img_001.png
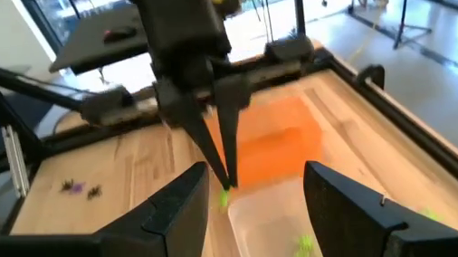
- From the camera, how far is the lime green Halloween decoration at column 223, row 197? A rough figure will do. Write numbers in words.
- Forty-nine centimetres.
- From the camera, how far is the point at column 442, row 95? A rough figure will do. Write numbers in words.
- One hundred eighty-one centimetres.
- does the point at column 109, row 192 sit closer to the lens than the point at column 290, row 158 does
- No.
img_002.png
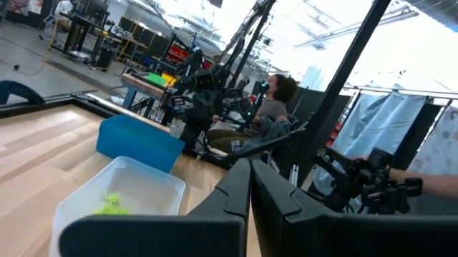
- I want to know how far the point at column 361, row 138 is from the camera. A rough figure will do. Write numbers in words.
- Two hundred fifty-nine centimetres.
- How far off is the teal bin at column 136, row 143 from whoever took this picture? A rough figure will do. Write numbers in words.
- Fifty centimetres.
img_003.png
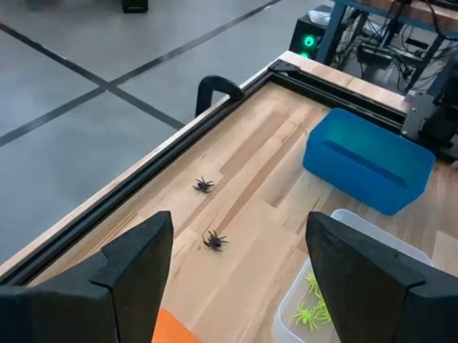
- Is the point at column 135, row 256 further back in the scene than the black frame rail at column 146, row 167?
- No.
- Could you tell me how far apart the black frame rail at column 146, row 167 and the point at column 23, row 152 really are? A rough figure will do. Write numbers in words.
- One hundred forty-seven centimetres.
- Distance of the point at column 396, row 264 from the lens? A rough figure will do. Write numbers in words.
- Seven centimetres.
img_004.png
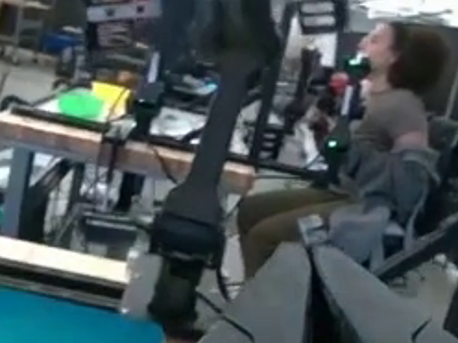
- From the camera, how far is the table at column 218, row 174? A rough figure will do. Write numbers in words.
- Seventy-four centimetres.
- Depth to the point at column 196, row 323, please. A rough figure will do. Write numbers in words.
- Seventy-three centimetres.
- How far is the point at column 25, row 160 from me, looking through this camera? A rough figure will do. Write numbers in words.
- One hundred seventy-nine centimetres.
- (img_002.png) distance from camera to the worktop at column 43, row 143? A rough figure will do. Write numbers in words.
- Forty-five centimetres.
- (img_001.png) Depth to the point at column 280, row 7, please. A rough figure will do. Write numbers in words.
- Three hundred thirty-seven centimetres.
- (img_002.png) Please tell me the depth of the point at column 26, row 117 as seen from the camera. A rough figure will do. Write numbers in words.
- Fifty centimetres.
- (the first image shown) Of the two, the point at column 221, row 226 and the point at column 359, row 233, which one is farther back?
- The point at column 221, row 226.
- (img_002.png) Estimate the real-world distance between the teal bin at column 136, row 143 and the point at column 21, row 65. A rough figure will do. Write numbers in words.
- Four hundred twenty-five centimetres.
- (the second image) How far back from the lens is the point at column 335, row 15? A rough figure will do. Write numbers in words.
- Three hundred ninety-nine centimetres.
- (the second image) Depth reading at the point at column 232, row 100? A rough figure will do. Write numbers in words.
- Sixty-two centimetres.
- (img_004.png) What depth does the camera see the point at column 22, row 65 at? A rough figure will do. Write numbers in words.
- Five hundred seventy-six centimetres.
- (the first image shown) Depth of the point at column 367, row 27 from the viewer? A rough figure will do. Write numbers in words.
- Two hundred seventy-three centimetres.
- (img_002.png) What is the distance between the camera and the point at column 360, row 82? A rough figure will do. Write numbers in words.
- Three hundred sixty-seven centimetres.
